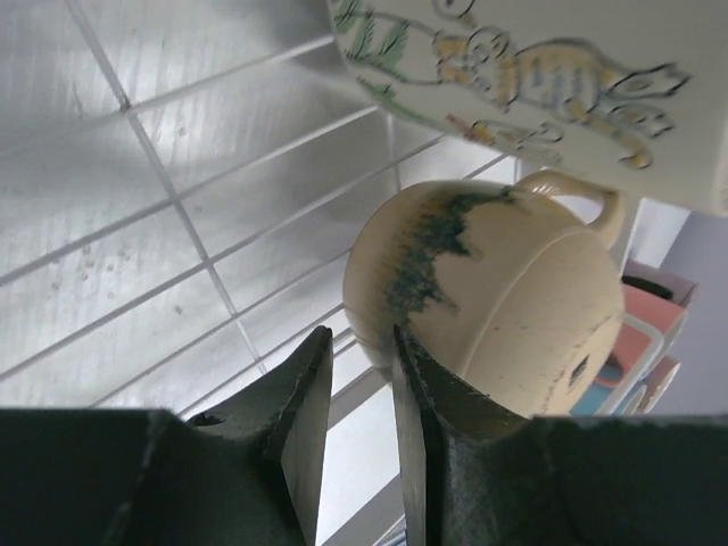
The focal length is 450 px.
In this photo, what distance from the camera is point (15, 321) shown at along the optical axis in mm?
155

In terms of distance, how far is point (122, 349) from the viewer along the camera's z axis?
187 mm

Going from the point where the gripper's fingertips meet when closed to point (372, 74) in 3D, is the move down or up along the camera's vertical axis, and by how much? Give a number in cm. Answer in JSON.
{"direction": "up", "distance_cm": 8.0}

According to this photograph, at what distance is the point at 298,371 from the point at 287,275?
131 millimetres

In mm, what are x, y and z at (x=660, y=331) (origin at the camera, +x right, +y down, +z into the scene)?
(309, 56, 462)

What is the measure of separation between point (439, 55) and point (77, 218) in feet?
0.429

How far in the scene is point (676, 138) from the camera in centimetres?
8.0

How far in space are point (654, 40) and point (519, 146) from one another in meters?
0.042

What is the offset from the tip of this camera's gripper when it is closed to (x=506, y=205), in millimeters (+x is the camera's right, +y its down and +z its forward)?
(48, -43, 2)

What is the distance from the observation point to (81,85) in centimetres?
13.8

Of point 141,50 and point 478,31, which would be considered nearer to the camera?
point 478,31

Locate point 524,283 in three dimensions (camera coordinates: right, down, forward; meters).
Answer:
(0.049, 0.002, 0.136)

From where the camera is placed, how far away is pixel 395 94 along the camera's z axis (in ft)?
0.447

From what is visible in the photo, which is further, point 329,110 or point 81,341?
point 329,110

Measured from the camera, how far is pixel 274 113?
0.183 m

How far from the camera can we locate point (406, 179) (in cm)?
25.0

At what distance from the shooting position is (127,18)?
0.137 m

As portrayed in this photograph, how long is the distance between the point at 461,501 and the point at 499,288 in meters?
0.089

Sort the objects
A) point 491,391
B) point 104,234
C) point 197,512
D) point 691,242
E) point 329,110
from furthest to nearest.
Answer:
point 691,242 → point 329,110 → point 104,234 → point 491,391 → point 197,512

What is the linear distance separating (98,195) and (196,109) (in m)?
0.046

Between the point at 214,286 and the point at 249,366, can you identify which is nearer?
the point at 214,286

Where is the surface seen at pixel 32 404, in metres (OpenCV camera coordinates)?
(-0.130, 0.050, 0.172)

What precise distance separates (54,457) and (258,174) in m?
0.170

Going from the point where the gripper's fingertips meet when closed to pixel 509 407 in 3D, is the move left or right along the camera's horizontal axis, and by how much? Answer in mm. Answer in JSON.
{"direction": "right", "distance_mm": 46}

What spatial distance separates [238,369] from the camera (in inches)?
9.18

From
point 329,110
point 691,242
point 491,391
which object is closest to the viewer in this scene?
point 491,391

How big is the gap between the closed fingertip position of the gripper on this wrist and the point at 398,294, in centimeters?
1.7
